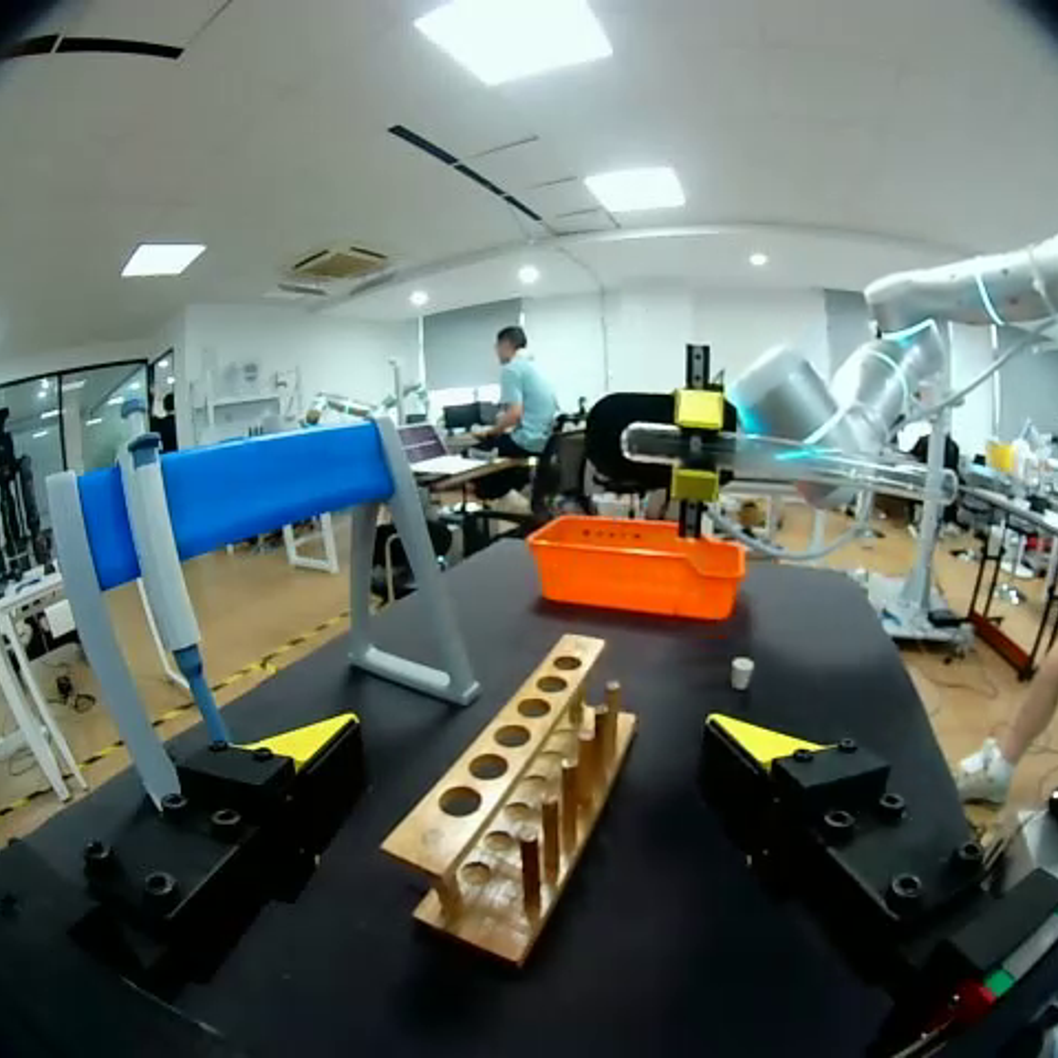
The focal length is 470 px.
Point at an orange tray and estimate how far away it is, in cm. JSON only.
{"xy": [642, 560], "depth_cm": 57.8}
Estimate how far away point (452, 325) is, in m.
5.749
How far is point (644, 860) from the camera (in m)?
0.249
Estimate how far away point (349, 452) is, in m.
0.355
